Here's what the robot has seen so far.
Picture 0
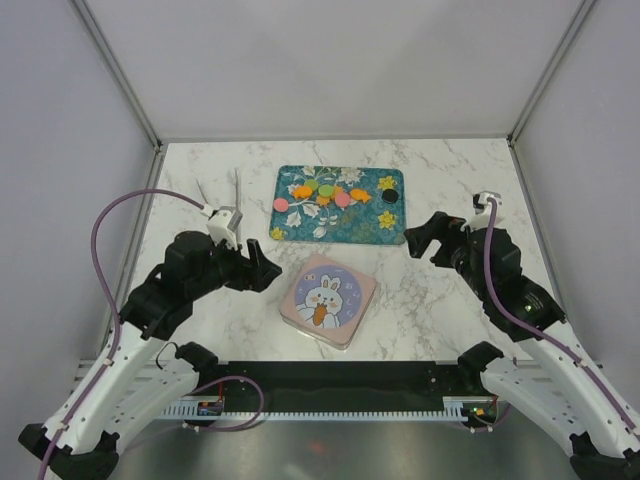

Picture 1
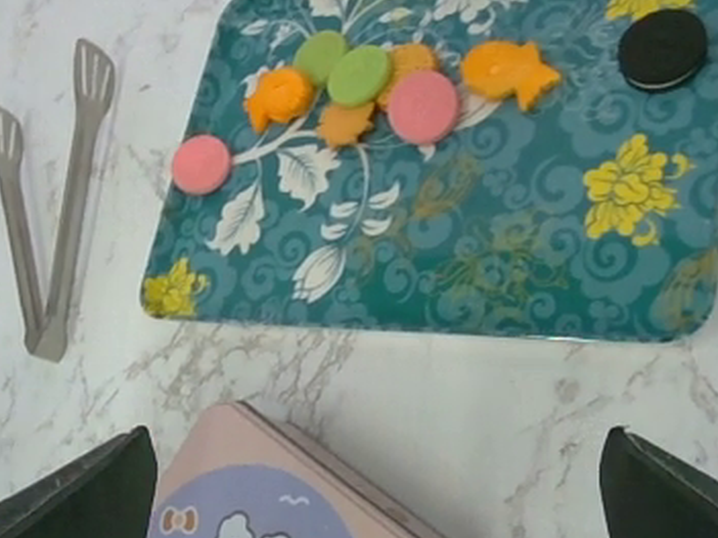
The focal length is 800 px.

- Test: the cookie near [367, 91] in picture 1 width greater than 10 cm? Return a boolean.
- false
